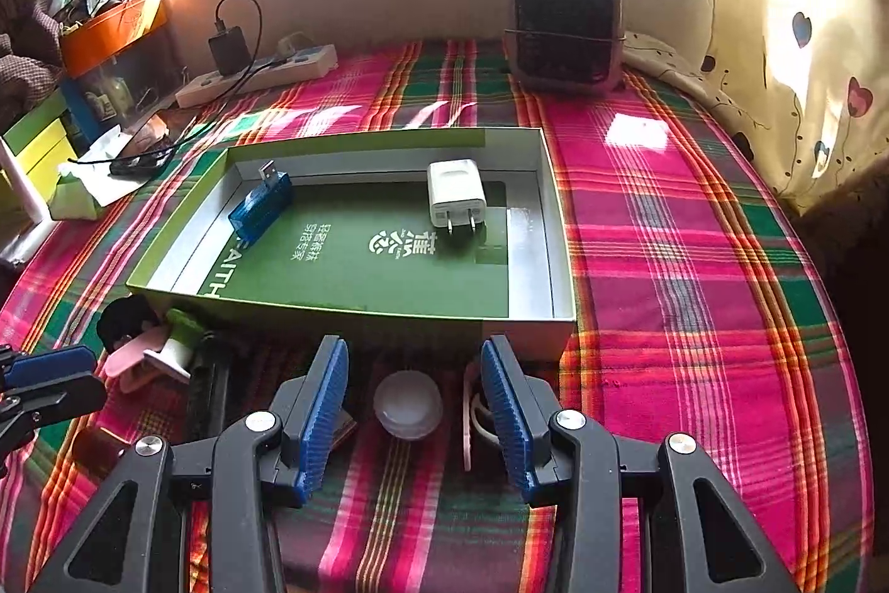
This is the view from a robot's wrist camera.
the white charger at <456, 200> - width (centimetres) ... 3.3
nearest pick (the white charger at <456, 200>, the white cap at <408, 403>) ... white cap
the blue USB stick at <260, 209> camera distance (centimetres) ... 24.9
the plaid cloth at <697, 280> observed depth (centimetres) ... 17.9
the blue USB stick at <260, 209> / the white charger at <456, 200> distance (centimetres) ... 13.2
